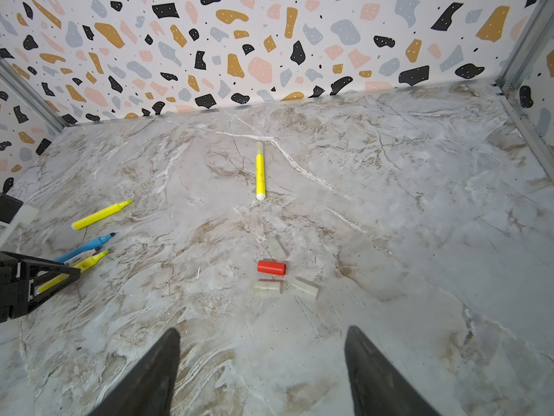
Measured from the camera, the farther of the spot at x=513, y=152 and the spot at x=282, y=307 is the spot at x=513, y=152.
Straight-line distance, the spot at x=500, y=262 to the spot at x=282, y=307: 26.7 cm.
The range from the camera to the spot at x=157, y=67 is 56.3 cm.
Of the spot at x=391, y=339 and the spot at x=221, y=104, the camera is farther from the spot at x=221, y=104.
